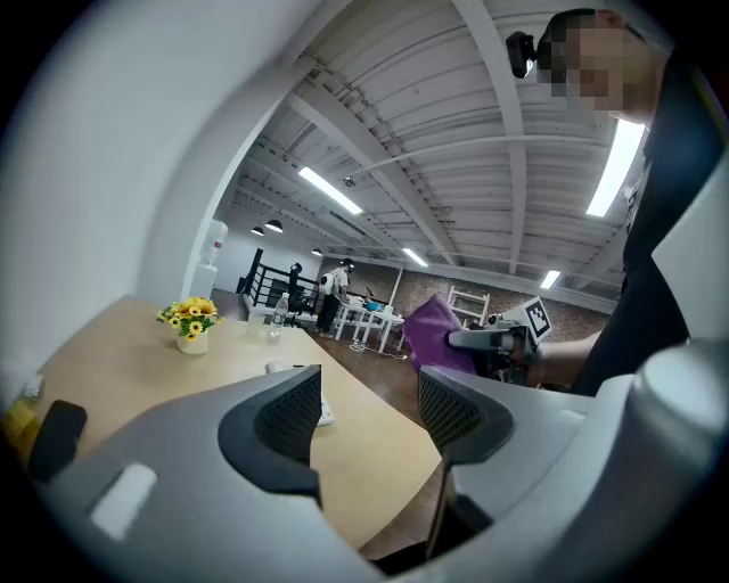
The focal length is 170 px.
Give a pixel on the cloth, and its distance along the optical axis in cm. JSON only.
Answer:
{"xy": [439, 338], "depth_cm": 23.1}

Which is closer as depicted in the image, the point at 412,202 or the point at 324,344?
the point at 412,202

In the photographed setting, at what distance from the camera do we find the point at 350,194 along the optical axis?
133.23 inches

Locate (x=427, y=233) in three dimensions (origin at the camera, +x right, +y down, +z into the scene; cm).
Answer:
(124.9, -108.6, 330.1)

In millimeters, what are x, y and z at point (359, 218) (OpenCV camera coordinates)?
(-172, -1782, 4230)

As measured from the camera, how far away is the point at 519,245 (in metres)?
2.459

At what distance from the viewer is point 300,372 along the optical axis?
79 mm

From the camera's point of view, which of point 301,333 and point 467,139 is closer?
point 301,333

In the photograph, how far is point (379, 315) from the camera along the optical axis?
369.8 cm

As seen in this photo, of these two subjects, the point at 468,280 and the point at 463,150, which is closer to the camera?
the point at 463,150

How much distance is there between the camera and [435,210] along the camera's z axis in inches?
115.66

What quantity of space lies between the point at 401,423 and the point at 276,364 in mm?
445

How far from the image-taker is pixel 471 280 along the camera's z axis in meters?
4.545

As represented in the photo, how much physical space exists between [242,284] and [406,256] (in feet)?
17.175

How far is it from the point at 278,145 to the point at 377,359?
434.7cm

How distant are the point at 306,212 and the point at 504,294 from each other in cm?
621.3

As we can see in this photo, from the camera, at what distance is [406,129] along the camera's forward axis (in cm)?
153.2

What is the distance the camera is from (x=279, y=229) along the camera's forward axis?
4.430 meters
